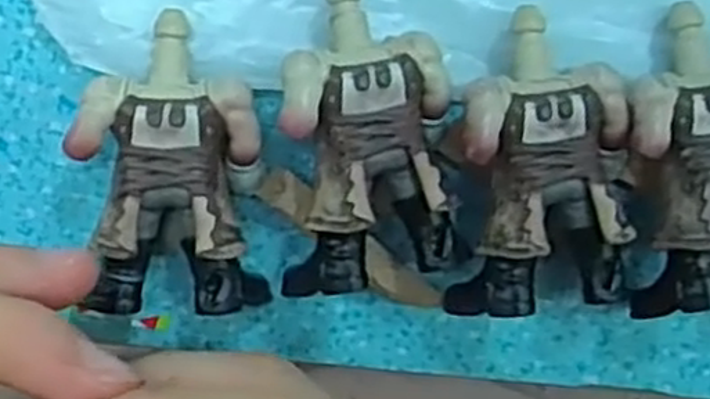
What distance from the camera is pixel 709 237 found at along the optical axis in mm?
194

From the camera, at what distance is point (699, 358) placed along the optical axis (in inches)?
8.74

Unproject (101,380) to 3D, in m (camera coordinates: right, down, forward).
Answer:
(-0.040, 0.028, 0.153)

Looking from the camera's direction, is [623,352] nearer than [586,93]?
No

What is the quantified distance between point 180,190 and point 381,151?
0.131ft

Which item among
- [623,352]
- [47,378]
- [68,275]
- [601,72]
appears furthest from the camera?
[623,352]

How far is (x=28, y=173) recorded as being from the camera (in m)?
0.208

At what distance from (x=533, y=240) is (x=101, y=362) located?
85 mm

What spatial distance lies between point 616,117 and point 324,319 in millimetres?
75

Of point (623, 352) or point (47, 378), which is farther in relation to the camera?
point (623, 352)

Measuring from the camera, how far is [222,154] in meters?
0.198

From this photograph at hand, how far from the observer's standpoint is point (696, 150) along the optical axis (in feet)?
0.644

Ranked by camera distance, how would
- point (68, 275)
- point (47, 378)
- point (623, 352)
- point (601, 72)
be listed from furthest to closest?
point (623, 352) → point (601, 72) → point (68, 275) → point (47, 378)

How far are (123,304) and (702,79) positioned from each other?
12.3cm

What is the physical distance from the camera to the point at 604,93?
0.648 feet

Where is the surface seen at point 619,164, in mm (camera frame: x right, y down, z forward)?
(55, -7, 207)

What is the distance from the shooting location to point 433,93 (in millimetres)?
197

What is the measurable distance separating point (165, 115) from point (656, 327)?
0.116 metres

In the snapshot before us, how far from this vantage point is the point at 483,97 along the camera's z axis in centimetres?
19.1

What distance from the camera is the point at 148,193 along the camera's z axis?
0.630 feet

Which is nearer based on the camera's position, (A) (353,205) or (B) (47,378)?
(B) (47,378)

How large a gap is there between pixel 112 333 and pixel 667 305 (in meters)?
0.116

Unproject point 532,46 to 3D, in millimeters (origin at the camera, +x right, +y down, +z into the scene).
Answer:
(35, -30, 198)
